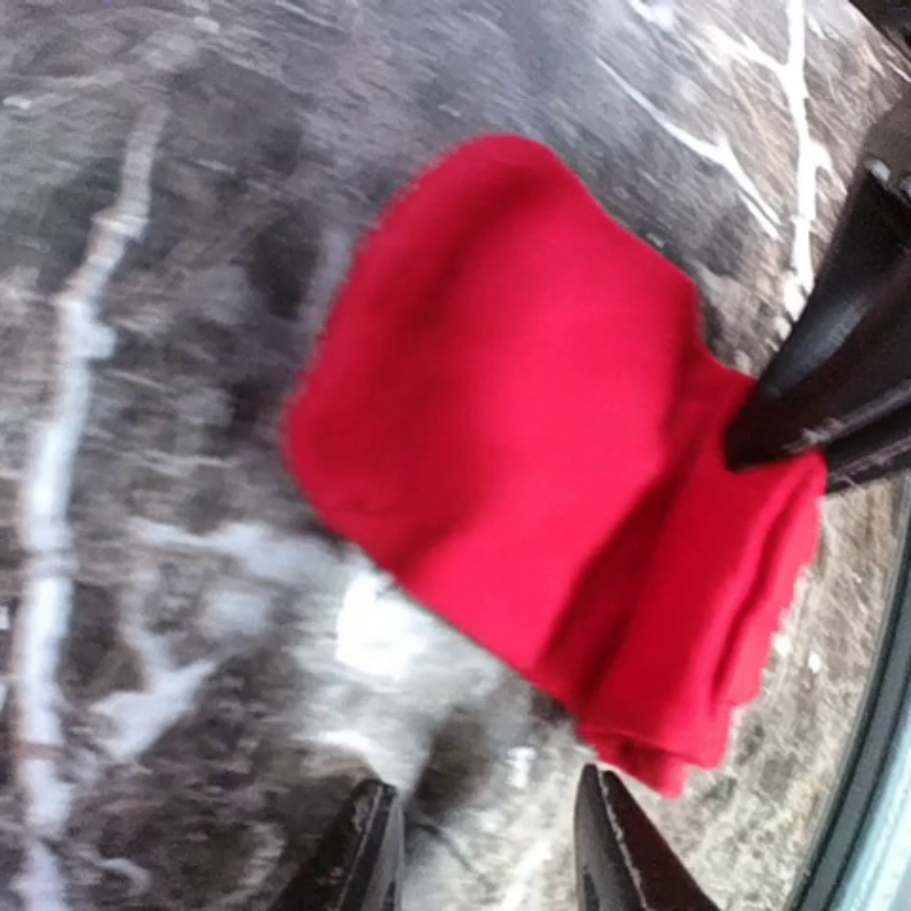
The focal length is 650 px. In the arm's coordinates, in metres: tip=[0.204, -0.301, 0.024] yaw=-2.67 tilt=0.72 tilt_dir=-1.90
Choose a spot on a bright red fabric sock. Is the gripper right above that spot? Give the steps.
Bright red fabric sock: at (513, 409)
Spot straight below the gripper: (444, 769)
Error right in the picture ≈ 0.009 m
Error up in the picture ≈ 0.059 m
Picture right, in the arm's axes = (cos(yaw), sin(yaw)) = (cos(-2.67), sin(-2.67)) = (-0.891, -0.454)
Picture up, in the arm's axes = (-sin(yaw), cos(yaw)) = (0.454, -0.891)
Move = error right × picture right + error up × picture up = 0.009 × (-0.891, -0.454) + 0.059 × (0.454, -0.891) = (0.019, -0.057) m
New position = tip + move = (0.204, -0.301) + (0.019, -0.057) = (0.223, -0.358) m
Length of the move = √(0.019² + (-0.057)²) = 0.060 m
Lined up (within 0.02 m)? 0.060 ≥ 0.02, so no
